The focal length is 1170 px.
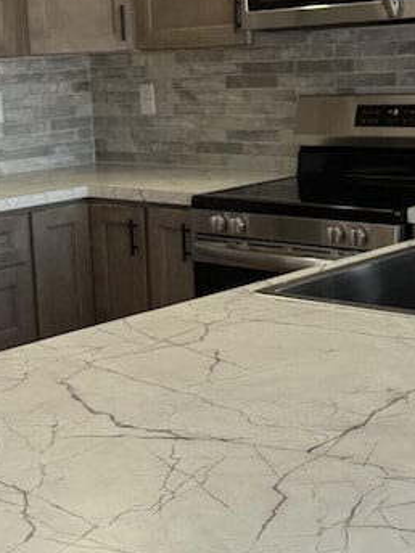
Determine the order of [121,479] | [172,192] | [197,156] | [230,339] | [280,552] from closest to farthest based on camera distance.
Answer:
[280,552]
[121,479]
[230,339]
[172,192]
[197,156]

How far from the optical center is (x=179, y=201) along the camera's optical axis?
3.76 metres

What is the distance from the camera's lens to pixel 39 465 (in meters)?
1.26

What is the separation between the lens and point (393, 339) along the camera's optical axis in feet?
5.66

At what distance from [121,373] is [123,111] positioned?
324 cm

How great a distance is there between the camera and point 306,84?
4105mm

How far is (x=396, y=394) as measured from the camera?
57.7 inches

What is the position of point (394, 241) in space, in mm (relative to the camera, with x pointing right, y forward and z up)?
(513, 3237, 96)

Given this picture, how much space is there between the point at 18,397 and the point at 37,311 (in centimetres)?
245

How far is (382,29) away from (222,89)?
2.40 ft

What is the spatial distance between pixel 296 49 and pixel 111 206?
0.86 m

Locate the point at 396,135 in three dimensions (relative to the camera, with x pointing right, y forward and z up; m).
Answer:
(0.61, 3.79, 0.46)

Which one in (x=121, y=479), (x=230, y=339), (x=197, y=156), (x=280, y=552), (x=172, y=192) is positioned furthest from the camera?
(x=197, y=156)

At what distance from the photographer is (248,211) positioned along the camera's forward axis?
3.55 m

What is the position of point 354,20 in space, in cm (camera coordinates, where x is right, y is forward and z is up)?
(44, 351, 77)

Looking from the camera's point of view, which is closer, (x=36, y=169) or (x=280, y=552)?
(x=280, y=552)

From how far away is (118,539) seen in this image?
3.50 feet

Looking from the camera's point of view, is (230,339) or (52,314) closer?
(230,339)

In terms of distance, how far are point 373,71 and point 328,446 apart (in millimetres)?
2804

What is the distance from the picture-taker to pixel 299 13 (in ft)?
11.9

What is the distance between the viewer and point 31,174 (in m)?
4.59

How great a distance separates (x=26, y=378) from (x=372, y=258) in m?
0.90
